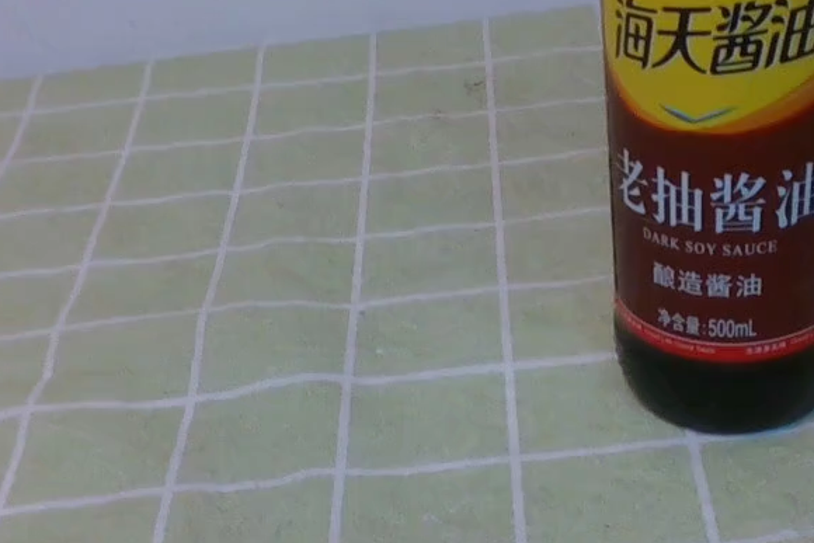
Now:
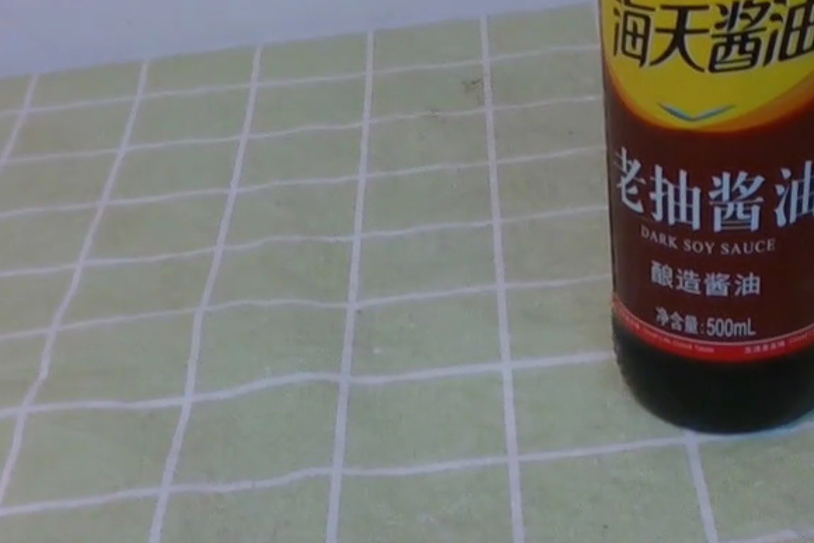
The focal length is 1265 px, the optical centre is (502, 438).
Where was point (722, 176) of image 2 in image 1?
[723, 177]
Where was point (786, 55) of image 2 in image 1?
[788, 57]
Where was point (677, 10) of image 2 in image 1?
[679, 12]
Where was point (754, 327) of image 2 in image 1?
[755, 328]
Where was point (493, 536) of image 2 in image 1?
[495, 536]
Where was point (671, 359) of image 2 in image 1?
[673, 360]
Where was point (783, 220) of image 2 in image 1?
[785, 222]
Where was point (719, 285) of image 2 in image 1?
[720, 286]
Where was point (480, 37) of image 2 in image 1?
[483, 39]
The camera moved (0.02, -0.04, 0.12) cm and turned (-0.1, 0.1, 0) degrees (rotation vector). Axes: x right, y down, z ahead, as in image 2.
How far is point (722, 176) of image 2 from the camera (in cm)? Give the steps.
In image 1: (723, 177)
Lens distortion: small
Without the rotation = (723, 177) rotated by (0.1, -0.1, 0) degrees = (721, 175)
Disparity in x = 721 - 722 = -1 px, too small to triangulate
Depth by eye: about 28.3 cm
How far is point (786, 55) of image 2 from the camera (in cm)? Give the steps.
In image 1: (788, 57)
Lens distortion: small
Without the rotation = (788, 57) rotated by (0.1, -0.1, 0) degrees = (786, 55)
Disparity in x = 786 - 786 = 0 px, too small to triangulate
Depth by eye: about 26.2 cm
